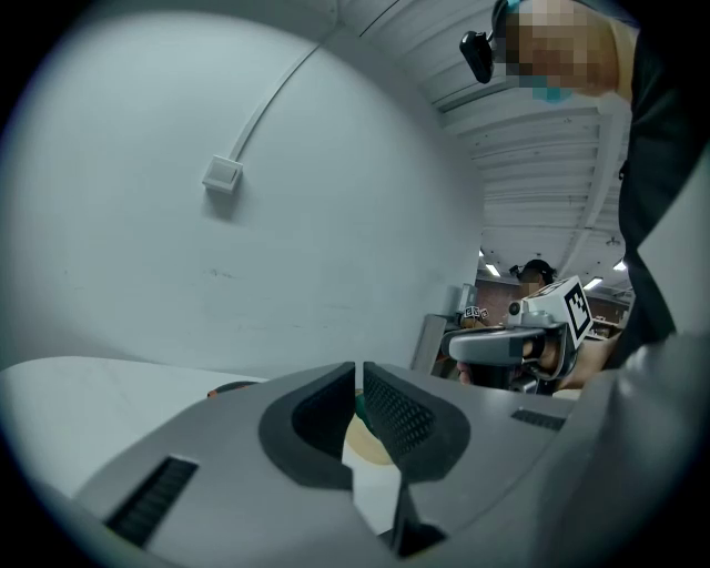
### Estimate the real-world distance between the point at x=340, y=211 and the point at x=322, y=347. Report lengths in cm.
A string stretched from the point at x=340, y=211 to the point at x=322, y=347 would measure 52.4 cm.

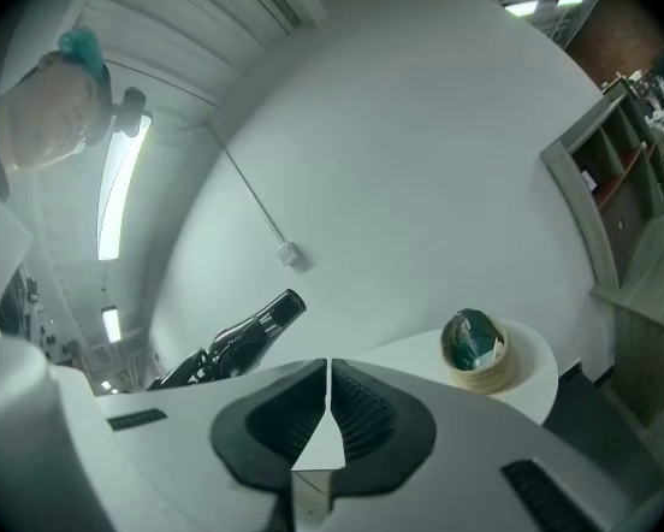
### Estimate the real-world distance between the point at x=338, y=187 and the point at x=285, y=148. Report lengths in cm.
A string stretched from the point at x=338, y=187 to the point at x=285, y=148 would measure 36.4 cm.

